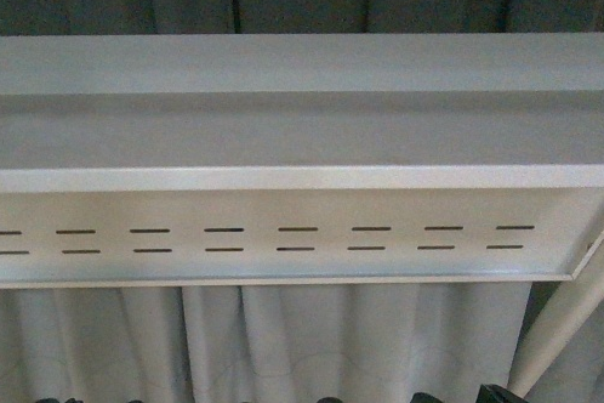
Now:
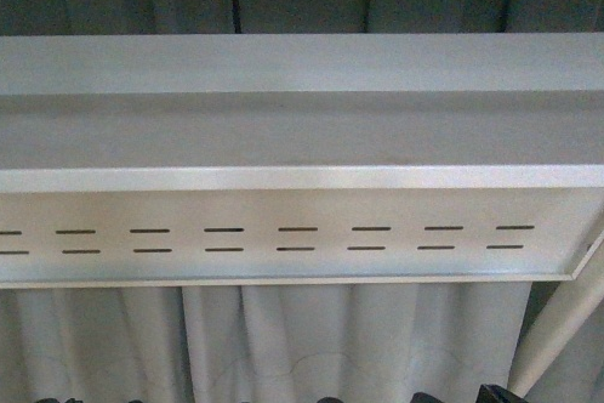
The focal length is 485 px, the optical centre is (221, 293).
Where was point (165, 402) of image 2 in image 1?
[165, 402]
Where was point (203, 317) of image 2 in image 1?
[203, 317]
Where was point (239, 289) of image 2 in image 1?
[239, 289]
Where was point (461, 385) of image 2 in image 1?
[461, 385]
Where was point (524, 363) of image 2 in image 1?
[524, 363]
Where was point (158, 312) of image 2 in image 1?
[158, 312]
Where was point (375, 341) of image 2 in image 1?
[375, 341]
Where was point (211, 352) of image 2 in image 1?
[211, 352]
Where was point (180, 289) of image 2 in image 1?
[180, 289]
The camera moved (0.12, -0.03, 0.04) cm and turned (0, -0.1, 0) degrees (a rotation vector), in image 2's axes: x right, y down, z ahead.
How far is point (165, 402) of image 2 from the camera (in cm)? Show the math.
Same point in image 1: (165, 402)
Lens distortion: small
Without the rotation = (165, 402) rotated by (0, 0.1, 0) degrees = (166, 402)
Disparity in x = 166 - 165 = 1 px, too small to triangulate
Estimated depth ~ 74.8 cm
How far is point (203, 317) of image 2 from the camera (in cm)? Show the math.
Same point in image 1: (203, 317)
Lens distortion: small
Without the rotation = (203, 317) rotated by (0, 0.1, 0) degrees = (204, 317)
Disparity in x = 204 - 203 = 1 px, too small to triangulate
Estimated depth ~ 66.5 cm
